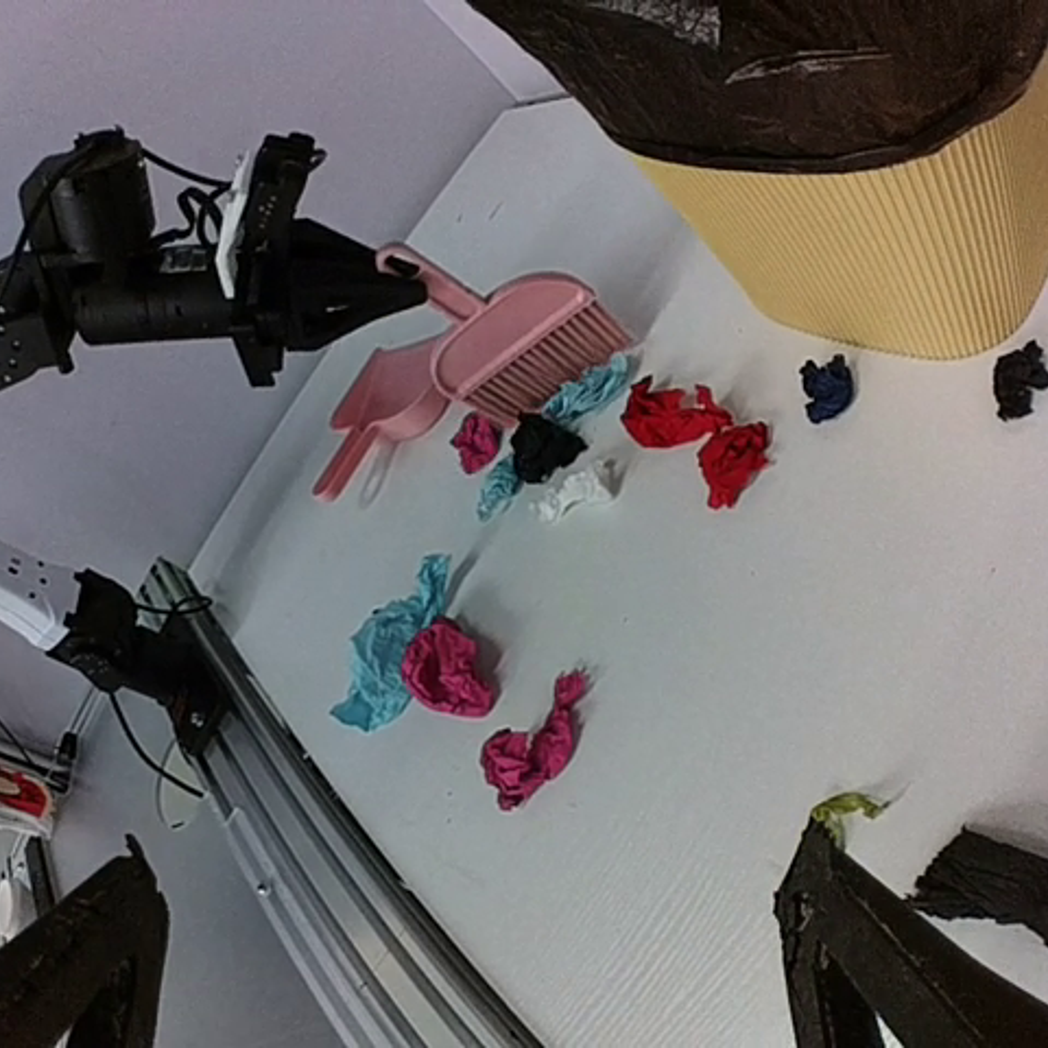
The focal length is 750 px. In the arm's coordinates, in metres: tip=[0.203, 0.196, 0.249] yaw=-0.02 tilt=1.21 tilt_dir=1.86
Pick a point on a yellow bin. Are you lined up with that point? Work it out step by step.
Yellow bin: at (922, 256)
Spot straight below the gripper: (863, 926)
Gap right in the picture ≈ 0.128 m
Gap up in the picture ≈ 0.247 m
Picture right, in the arm's axes = (cos(yaw), sin(yaw)) = (cos(-0.02), sin(-0.02)) = (1.000, -0.020)
Picture up, in the arm's axes = (-sin(yaw), cos(yaw)) = (0.020, 1.000)
Move = gap right * picture right + gap up * picture up = 0.128 * (1.000, -0.020) + 0.247 * (0.020, 1.000) = (0.133, 0.244) m
Goal = tip + move = (0.203, 0.196) + (0.133, 0.244) = (0.336, 0.440) m
Length of the move = sqrt(0.133^2 + 0.244^2) = 0.278 m
Lined up (within 0.02 m)? 0.278 >= 0.02, so no
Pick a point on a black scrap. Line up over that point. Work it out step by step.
Black scrap: at (1020, 372)
Spot straight below the gripper: (863, 926)
Gap right in the picture ≈ 0.154 m
Gap up in the picture ≈ 0.217 m
Picture right, in the arm's axes = (cos(yaw), sin(yaw)) = (cos(-0.02), sin(-0.02)) = (1.000, -0.020)
Picture up, in the arm's axes = (-sin(yaw), cos(yaw)) = (0.020, 1.000)
Move = gap right * picture right + gap up * picture up = 0.154 * (1.000, -0.020) + 0.217 * (0.020, 1.000) = (0.158, 0.214) m
Goal = tip + move = (0.203, 0.196) + (0.158, 0.214) = (0.361, 0.410) m
Length of the move = sqrt(0.158^2 + 0.214^2) = 0.266 m
Lined up to begin with (within 0.02 m)? 0.266 >= 0.02, so no
